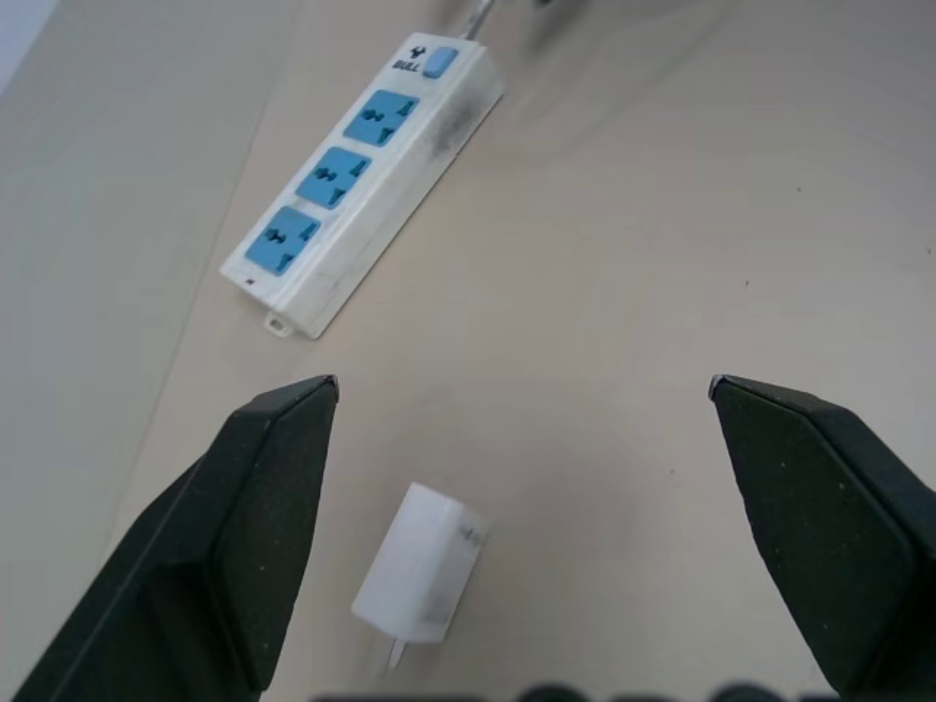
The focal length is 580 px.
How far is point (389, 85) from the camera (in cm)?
29.5
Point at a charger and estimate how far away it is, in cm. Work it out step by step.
Location: (421, 562)
Opposite edges: (390, 637), (455, 501)
Size in the image = sqrt((455 - 390)^2 + (637 - 501)^2) = 151 px
True size: about 4.7 cm
Depth = focal length * true size / size in the image = 580 * 4.7 / 151 = 18.1 cm
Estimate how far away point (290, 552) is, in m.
0.08
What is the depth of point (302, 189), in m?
0.28
